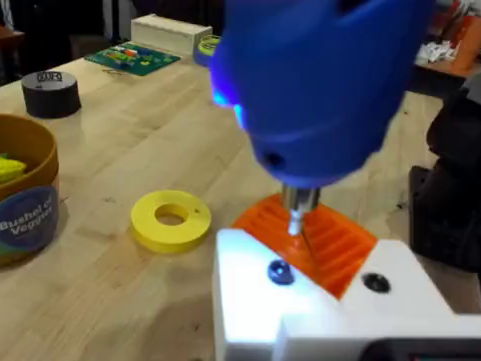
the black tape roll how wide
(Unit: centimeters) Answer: 8.2 cm.
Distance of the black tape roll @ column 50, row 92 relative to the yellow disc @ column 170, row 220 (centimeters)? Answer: 30.7 cm.
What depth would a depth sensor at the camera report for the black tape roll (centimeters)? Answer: 56.4 cm.
